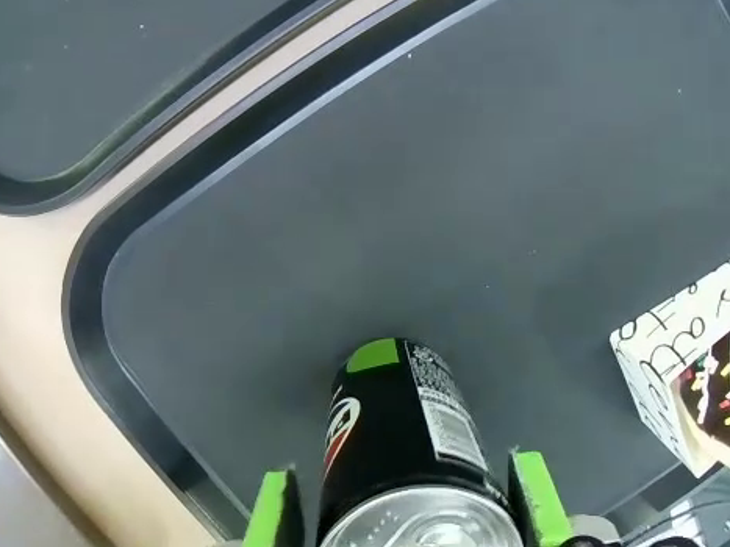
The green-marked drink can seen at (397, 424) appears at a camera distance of 15.0 centimeters.
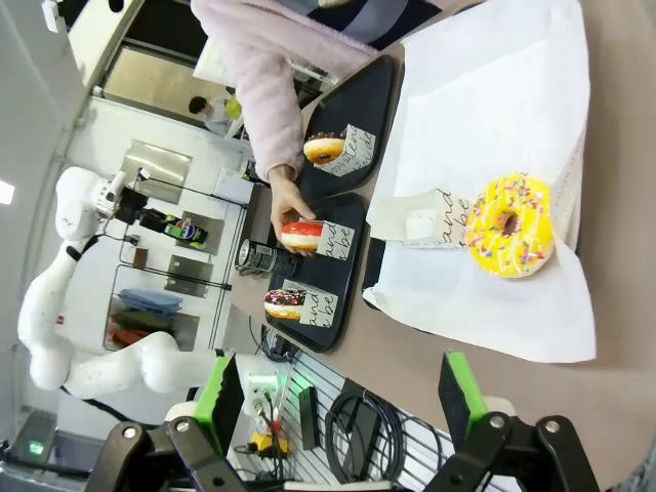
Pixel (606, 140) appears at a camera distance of 24.9 centimeters.
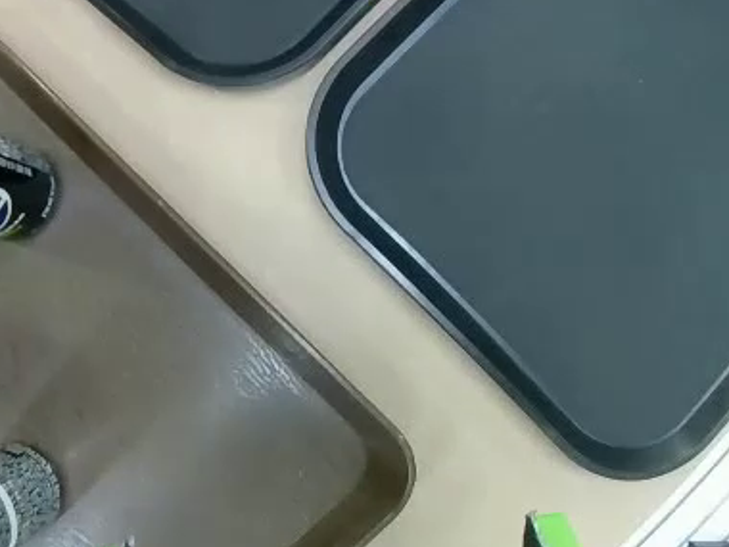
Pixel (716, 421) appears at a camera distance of 33.1 centimeters.
